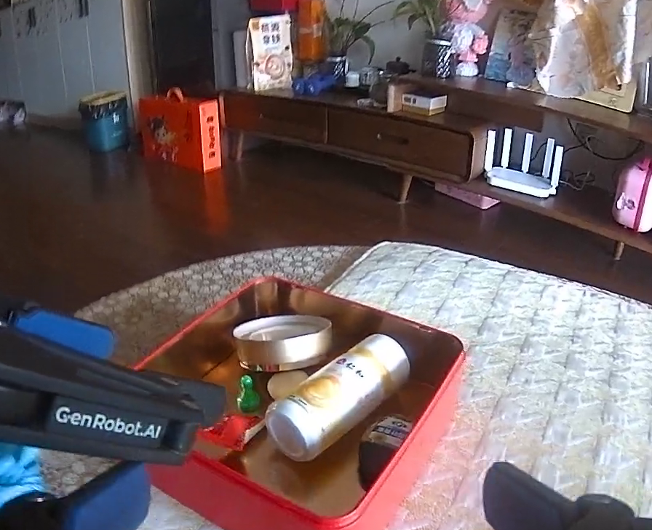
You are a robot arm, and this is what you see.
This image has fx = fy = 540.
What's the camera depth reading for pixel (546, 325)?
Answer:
~1.6 feet
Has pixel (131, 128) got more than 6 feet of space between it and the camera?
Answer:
yes
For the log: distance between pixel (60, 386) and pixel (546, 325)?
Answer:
~1.5 feet
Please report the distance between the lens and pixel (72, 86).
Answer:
~9.8 feet
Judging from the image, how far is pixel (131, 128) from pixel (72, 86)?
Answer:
~2.4 feet
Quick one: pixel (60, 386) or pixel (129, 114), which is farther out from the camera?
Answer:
pixel (129, 114)
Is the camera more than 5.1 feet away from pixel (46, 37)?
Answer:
yes
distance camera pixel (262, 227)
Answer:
~5.9 feet
